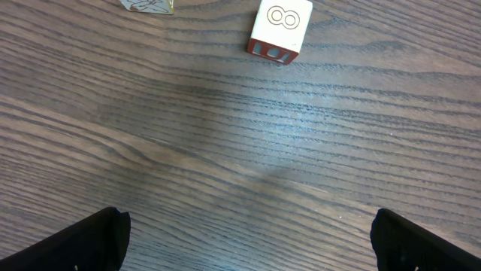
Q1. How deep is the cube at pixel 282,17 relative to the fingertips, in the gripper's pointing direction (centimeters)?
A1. 8

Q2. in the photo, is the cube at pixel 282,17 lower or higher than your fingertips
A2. higher

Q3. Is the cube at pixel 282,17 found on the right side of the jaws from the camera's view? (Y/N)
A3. Y

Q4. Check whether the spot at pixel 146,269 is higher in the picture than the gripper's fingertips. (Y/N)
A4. N

